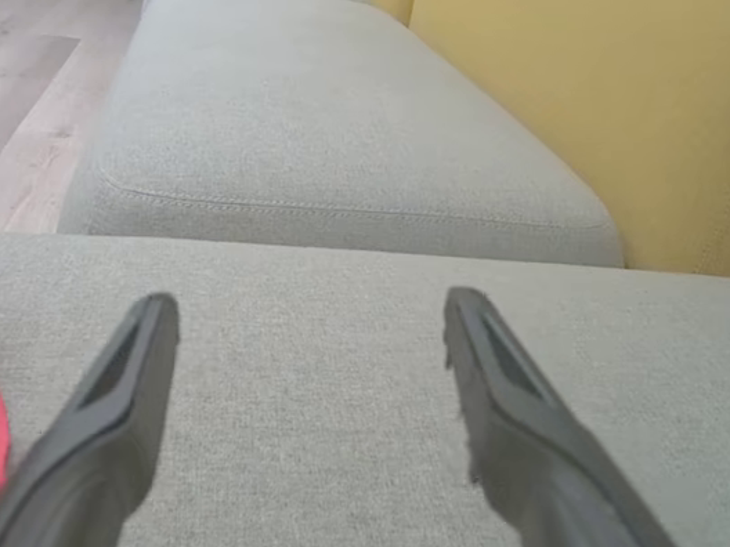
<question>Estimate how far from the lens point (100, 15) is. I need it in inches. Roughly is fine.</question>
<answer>roughly 99 in</answer>
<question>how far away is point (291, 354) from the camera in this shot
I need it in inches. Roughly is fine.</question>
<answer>roughly 13 in</answer>
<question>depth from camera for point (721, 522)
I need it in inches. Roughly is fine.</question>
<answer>roughly 11 in</answer>
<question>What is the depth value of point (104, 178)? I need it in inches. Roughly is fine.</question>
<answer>roughly 23 in</answer>
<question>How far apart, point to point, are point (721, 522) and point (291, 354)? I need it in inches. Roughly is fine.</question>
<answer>roughly 8 in</answer>
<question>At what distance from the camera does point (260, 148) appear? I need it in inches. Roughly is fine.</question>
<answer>roughly 25 in</answer>
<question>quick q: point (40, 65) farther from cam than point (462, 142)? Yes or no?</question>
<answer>yes</answer>
